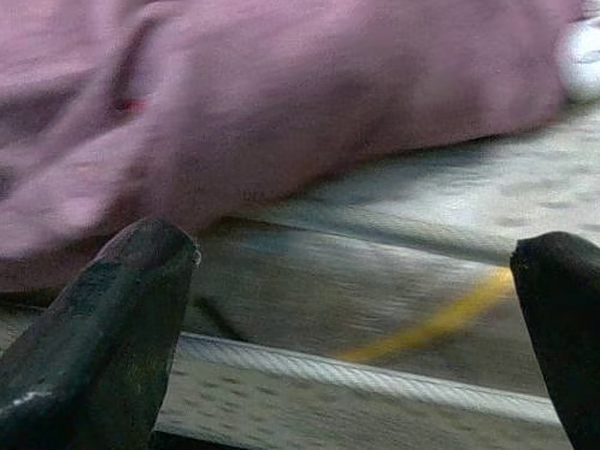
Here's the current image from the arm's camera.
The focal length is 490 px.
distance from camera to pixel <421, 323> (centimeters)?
Approximately 21.0 centimeters.
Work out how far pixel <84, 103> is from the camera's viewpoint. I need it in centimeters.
Approximately 14.3 centimeters.
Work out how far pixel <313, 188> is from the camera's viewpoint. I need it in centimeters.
Approximately 20.0 centimeters.
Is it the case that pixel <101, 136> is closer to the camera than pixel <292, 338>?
Yes.
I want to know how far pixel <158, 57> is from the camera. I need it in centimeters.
Approximately 13.6 centimeters.
